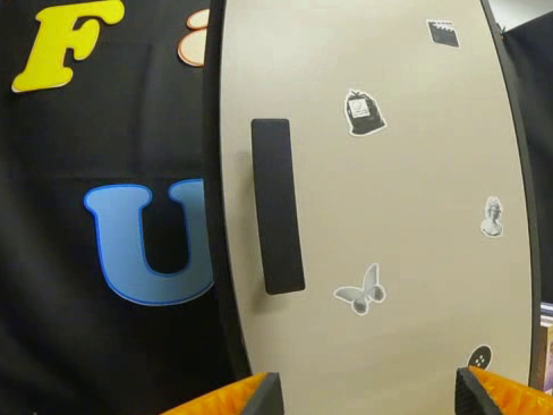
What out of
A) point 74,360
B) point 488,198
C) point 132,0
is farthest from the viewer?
point 132,0

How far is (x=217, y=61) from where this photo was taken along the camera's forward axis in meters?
0.30

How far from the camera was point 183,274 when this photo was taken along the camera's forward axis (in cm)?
78.5

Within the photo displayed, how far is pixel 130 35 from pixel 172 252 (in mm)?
659

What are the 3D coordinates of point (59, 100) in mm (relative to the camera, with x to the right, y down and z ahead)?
(-574, -295, 774)

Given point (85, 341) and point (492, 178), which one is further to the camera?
point (85, 341)

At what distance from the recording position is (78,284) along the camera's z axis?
0.75 m

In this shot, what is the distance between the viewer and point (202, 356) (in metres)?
0.77

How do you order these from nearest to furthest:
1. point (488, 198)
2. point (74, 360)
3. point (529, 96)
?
point (488, 198), point (74, 360), point (529, 96)

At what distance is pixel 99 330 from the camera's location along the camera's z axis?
74.6cm

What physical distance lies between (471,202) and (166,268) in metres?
0.65

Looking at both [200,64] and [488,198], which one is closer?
[488,198]

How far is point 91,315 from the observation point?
74.6 cm

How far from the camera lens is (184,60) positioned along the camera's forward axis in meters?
0.87

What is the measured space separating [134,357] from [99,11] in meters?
1.03

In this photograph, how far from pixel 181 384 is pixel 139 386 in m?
0.11

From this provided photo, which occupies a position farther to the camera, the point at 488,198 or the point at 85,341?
the point at 85,341

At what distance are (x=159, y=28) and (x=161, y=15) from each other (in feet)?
0.20

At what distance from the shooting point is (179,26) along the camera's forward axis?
2.900ft

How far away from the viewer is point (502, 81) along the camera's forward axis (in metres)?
0.37

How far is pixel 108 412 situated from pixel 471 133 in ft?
3.41

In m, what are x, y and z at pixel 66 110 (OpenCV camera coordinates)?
(-0.545, -0.263, 0.776)

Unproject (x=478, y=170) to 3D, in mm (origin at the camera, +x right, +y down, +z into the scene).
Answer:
(217, -46, 346)
